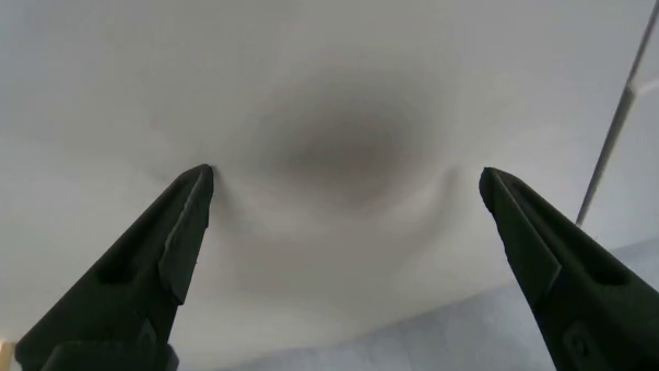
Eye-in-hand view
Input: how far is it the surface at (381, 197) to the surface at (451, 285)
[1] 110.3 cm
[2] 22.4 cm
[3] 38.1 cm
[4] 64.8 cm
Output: 2
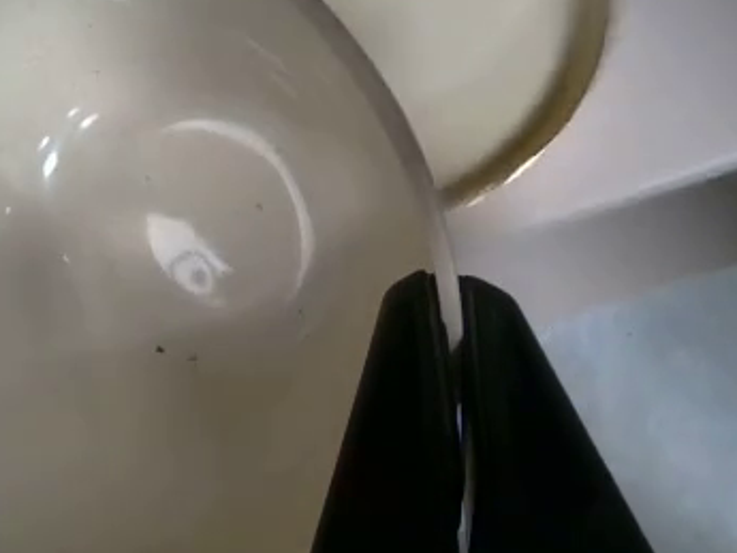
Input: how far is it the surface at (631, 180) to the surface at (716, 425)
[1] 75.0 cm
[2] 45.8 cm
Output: 2
